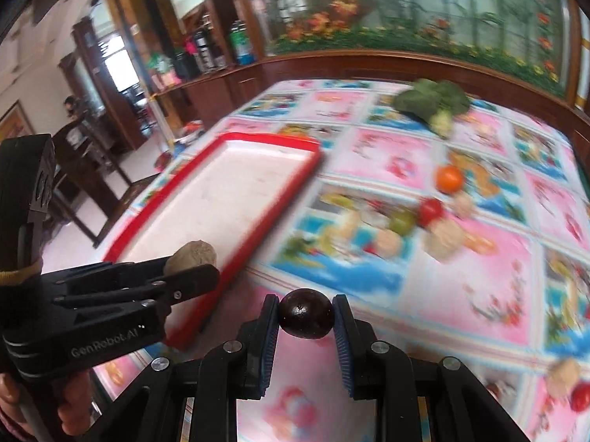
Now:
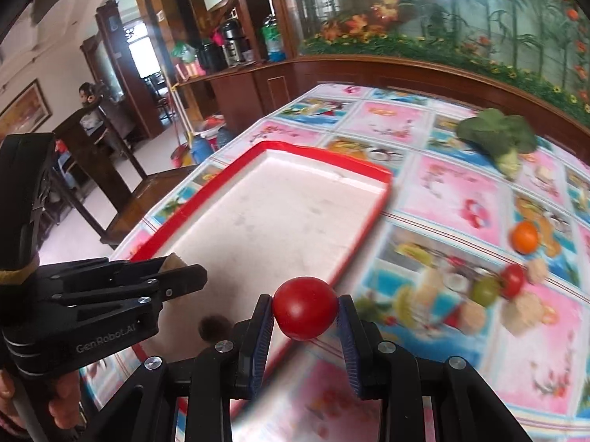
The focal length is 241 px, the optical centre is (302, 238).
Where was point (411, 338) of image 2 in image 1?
[332, 264]
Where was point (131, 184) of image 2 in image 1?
[119, 192]
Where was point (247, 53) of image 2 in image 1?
[219, 58]
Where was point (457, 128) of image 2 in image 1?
[393, 102]
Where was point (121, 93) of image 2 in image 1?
[102, 108]
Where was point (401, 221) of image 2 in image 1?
[330, 179]
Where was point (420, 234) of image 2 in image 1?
[346, 186]
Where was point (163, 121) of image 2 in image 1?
[145, 132]
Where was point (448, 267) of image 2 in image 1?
[367, 208]
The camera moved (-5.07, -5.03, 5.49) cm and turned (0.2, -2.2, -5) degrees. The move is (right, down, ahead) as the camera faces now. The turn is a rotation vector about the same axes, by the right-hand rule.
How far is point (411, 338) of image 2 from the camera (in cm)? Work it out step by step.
Same point in image 1: (332, 264)
Lens distortion: too large to triangulate
Depth by eye ≈ 16.1 cm
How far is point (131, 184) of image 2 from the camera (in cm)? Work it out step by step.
Same point in image 1: (119, 192)
Lens distortion: too large to triangulate
Depth by eye ≈ 205.5 cm
